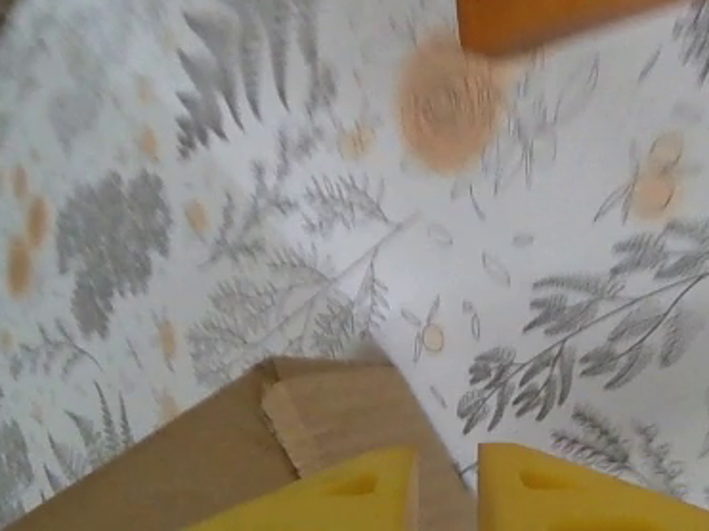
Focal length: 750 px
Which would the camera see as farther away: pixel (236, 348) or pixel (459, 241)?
Pixel (236, 348)

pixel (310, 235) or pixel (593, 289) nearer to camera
Pixel (593, 289)

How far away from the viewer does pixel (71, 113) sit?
44.4 cm

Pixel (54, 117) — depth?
46.2 cm

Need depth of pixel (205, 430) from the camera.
21.5 cm

